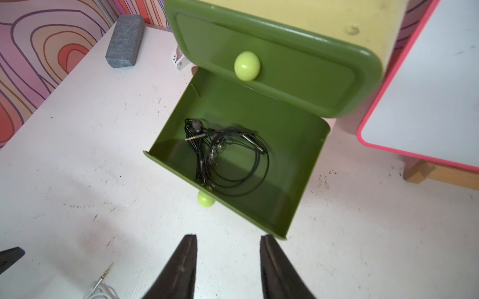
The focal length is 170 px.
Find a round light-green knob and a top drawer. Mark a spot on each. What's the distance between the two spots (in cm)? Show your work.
Round light-green knob: pixel (247, 62), depth ≈ 15.1 cm
Top drawer: pixel (318, 72), depth ≈ 13.5 cm
Gap across the image ≈ 5.8 cm
Depth gap = 15.1 − 13.5 = 1.6 cm
Straight-line distance = √(gap across the image² + depth gap²) = √(5.8² + 1.6²) = 6.0 cm
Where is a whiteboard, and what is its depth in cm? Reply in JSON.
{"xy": [421, 121], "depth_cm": 22.3}
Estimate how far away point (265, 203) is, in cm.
22.7
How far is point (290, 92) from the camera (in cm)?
16.9
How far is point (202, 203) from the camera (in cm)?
20.8
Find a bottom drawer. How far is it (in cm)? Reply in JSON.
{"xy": [217, 101], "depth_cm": 27.7}
